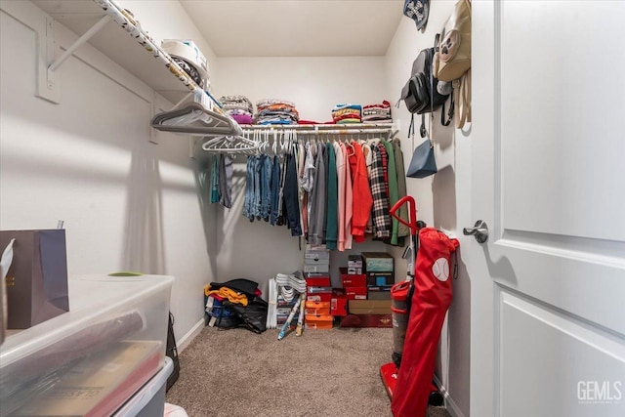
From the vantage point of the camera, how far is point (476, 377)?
2.68 feet

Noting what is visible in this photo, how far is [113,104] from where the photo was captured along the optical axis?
1165 mm

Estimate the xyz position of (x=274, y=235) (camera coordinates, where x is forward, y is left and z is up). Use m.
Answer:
(2.52, 0.40, -0.29)

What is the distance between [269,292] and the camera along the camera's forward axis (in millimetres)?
2316

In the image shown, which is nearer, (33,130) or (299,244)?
(33,130)

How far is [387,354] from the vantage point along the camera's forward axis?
175 cm

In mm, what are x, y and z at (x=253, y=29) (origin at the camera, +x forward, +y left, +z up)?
(2129, 531, 1606)

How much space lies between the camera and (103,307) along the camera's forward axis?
1.77ft

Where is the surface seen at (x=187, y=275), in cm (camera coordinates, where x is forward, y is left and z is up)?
(190, 100, -54)

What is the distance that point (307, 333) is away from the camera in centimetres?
206

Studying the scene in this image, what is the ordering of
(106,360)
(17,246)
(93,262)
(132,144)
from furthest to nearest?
(132,144) > (93,262) > (106,360) > (17,246)

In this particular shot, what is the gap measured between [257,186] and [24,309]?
1.70 m

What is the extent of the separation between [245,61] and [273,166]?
4.27 feet

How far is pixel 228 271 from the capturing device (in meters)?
2.50

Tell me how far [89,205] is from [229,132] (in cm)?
72

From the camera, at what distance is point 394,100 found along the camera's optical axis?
2207mm

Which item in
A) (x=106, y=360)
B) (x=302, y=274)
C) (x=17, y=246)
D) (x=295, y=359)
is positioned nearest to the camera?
(x=17, y=246)

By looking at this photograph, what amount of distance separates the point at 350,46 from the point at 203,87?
1.60 meters

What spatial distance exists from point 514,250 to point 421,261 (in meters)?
0.52

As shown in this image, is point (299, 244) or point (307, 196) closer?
point (307, 196)

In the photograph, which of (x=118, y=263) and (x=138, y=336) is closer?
(x=138, y=336)

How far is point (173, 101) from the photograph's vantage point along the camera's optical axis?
1624 millimetres

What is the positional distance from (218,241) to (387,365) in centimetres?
189
